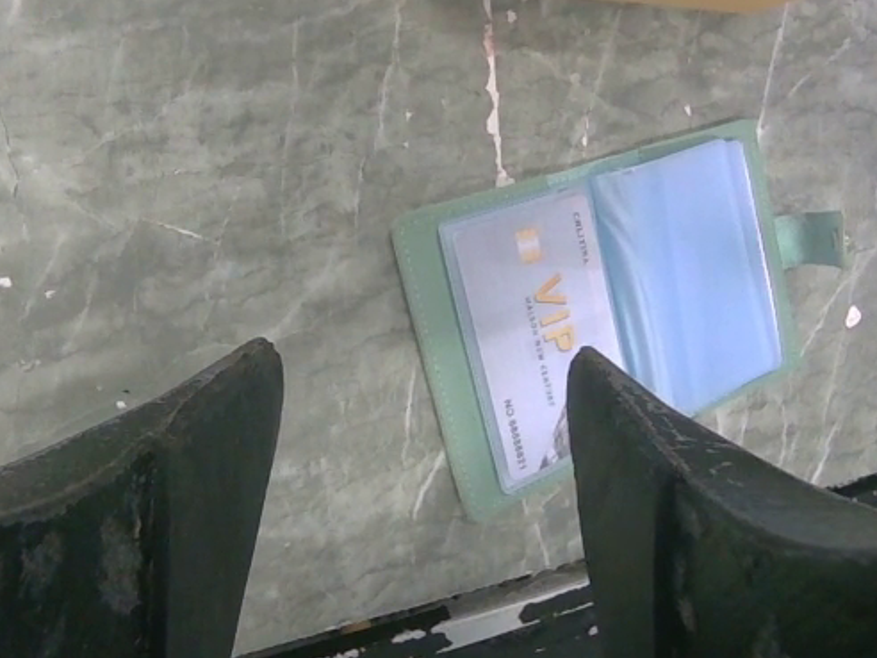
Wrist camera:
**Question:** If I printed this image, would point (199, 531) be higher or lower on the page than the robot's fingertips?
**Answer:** lower

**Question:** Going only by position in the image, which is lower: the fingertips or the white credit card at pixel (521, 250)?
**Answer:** the fingertips

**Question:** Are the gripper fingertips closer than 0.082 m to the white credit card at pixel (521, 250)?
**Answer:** no

